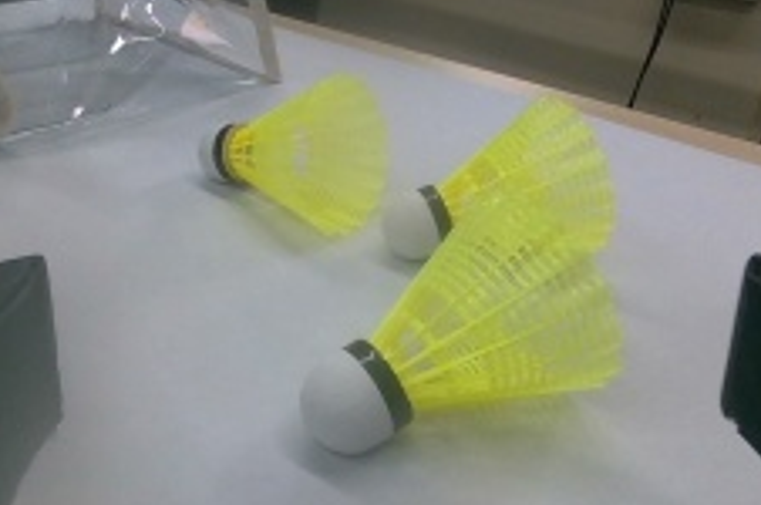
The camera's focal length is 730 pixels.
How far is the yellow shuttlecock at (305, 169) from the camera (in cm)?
29.9
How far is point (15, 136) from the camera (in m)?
0.359
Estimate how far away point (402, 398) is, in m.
0.187
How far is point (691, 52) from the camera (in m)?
1.377
